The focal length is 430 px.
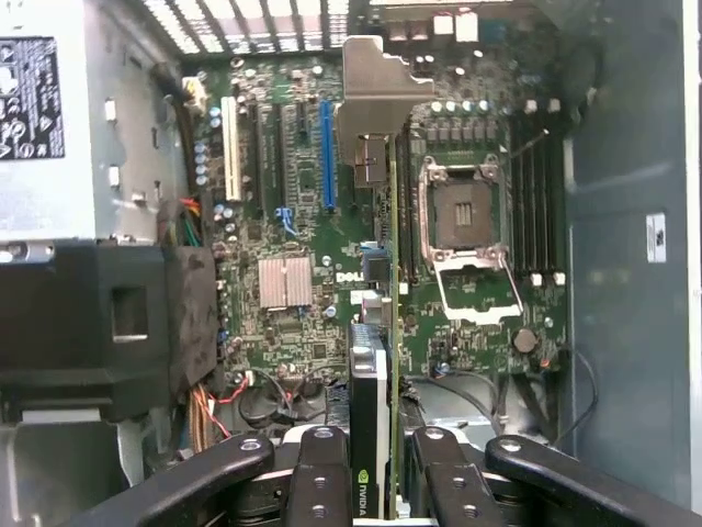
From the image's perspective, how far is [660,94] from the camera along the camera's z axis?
0.262 meters

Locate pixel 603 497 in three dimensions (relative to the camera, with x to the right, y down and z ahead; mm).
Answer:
(47, 43, 79)

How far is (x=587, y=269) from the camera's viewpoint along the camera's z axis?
1.153 feet

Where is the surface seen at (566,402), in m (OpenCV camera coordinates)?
(0.196, 0.121, 0.389)

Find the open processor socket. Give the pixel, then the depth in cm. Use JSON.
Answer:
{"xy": [466, 214], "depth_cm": 37.7}

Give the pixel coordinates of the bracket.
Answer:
[373, 99]

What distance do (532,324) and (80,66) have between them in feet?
1.241

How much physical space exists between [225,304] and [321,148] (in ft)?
0.522

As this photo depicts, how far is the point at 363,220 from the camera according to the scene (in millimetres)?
377

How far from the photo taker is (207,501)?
0.286 ft

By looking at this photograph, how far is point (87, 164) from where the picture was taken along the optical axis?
230 millimetres

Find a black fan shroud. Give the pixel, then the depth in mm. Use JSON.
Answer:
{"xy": [111, 318], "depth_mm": 236}

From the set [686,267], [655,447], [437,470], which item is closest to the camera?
[437,470]

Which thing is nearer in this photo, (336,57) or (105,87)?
(105,87)

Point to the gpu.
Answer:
(375, 342)

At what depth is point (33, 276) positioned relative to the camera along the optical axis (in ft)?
0.747

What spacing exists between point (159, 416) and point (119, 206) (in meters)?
0.144

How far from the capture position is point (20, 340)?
0.229 metres

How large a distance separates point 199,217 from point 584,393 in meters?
0.354

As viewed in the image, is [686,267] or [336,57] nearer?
[686,267]

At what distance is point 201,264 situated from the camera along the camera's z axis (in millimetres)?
321
